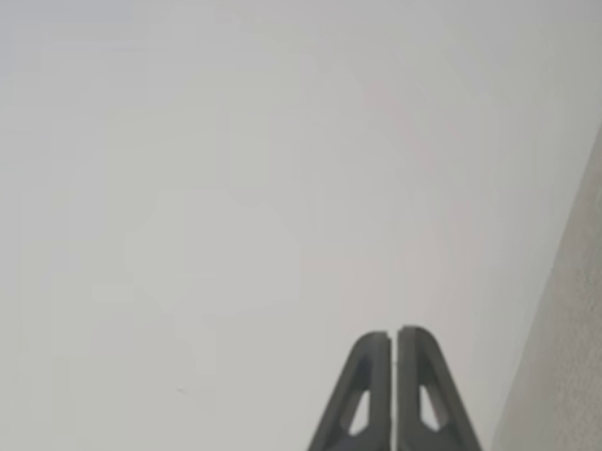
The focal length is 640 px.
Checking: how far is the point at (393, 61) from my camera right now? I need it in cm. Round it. 52
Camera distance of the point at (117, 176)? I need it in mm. 569
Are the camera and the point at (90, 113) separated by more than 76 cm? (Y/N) N
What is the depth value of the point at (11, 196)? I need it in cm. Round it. 58
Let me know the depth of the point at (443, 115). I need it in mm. 529
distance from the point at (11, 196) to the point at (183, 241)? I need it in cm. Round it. 15
